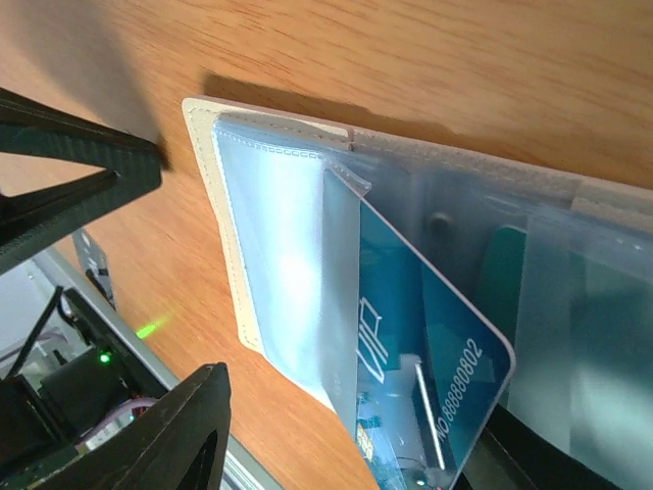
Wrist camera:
The teal credit card located at (429, 327) is at a depth of 71mm.
By my estimate, point (345, 112) is 87mm from the camera.
The straight-line distance between the teal credit card located at (429, 327) and point (523, 63) is 45mm.
The camera sees point (526, 101) at a depth of 63mm.
The 3D distance between point (282, 239) and point (241, 362) comes to 117mm.
Seen from the camera, point (86, 320) lies at a depth of 398mm.
From the viewpoint of this photo, point (241, 362) is 203mm away.
